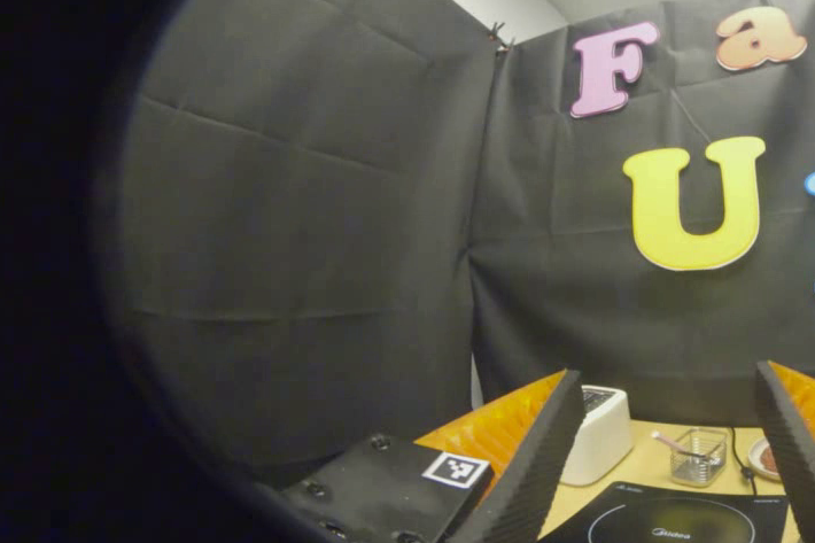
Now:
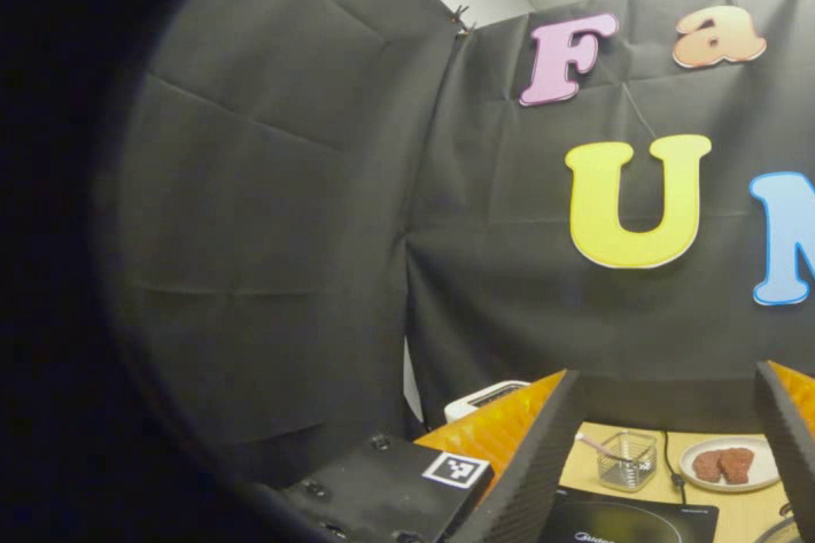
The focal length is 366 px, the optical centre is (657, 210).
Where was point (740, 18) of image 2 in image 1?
[778, 18]
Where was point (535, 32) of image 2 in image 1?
[577, 45]
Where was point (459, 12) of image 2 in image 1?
[496, 28]
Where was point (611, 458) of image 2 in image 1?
[683, 454]
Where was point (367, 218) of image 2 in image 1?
[429, 235]
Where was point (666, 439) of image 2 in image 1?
[734, 434]
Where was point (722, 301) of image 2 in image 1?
[786, 297]
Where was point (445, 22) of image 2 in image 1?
[484, 39]
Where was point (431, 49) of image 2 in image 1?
[474, 68]
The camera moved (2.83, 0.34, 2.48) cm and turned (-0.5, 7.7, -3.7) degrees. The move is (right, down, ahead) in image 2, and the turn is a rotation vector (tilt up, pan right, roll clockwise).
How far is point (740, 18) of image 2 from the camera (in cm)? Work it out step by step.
Match in image 1: (778, 18)
Lens distortion: too large to triangulate
Estimated depth ≈ 95.8 cm
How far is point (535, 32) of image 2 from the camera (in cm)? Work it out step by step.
Match in image 1: (577, 45)
Lens distortion: too large to triangulate
Estimated depth ≈ 110.2 cm
